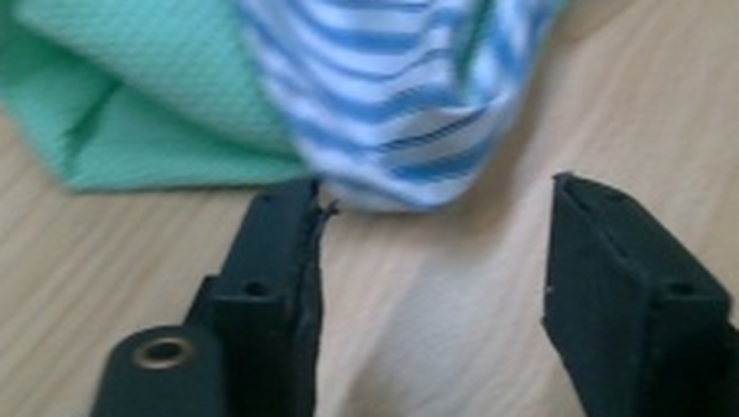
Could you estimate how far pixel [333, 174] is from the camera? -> 143 mm
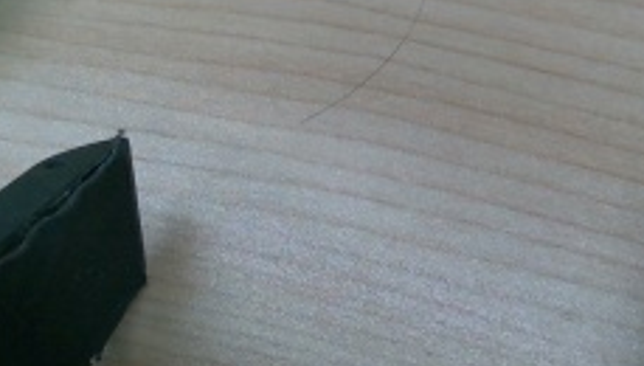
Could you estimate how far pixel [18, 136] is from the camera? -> 111 mm
